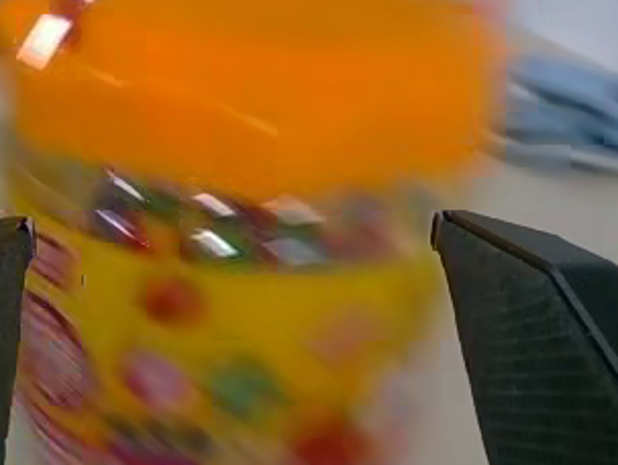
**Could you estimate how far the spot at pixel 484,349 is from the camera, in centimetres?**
9 centimetres

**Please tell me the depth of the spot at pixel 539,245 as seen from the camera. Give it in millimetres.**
87 millimetres

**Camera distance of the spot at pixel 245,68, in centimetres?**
16 centimetres

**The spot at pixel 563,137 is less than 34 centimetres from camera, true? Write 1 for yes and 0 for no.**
0

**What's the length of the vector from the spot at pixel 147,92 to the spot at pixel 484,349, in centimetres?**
10 centimetres

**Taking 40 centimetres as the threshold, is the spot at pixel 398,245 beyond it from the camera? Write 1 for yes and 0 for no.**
0

